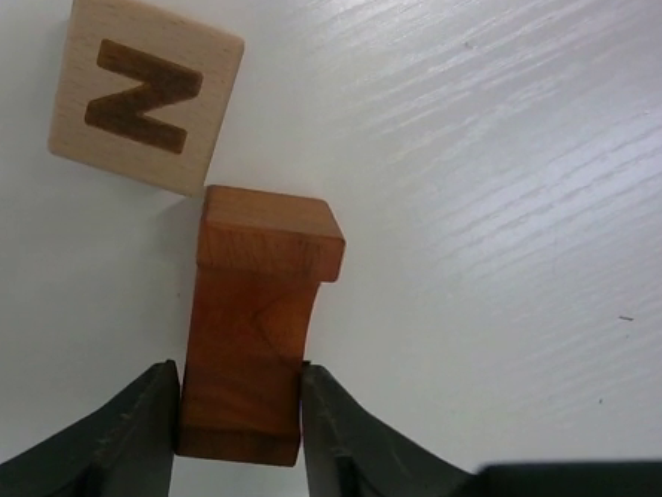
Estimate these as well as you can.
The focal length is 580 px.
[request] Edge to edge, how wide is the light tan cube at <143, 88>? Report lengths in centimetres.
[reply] 3cm.
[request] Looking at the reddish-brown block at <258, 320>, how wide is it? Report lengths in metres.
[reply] 0.03m.
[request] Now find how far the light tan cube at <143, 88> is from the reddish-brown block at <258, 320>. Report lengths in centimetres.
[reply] 6cm.
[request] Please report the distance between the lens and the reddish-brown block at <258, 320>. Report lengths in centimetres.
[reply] 14cm.
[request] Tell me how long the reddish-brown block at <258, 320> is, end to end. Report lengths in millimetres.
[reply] 65mm.
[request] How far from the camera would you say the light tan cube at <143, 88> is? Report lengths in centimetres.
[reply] 10cm.
